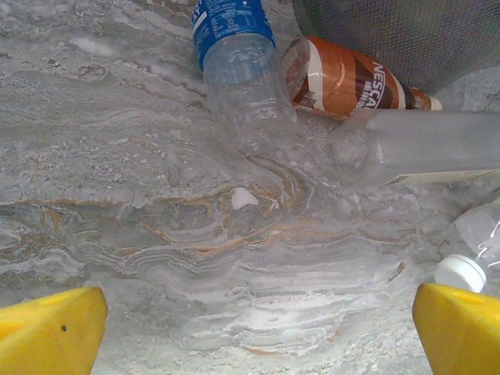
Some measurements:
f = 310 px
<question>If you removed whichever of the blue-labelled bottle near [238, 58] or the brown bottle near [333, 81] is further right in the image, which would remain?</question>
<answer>the blue-labelled bottle</answer>
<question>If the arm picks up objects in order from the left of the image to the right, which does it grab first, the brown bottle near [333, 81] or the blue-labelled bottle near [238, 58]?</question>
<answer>the blue-labelled bottle</answer>
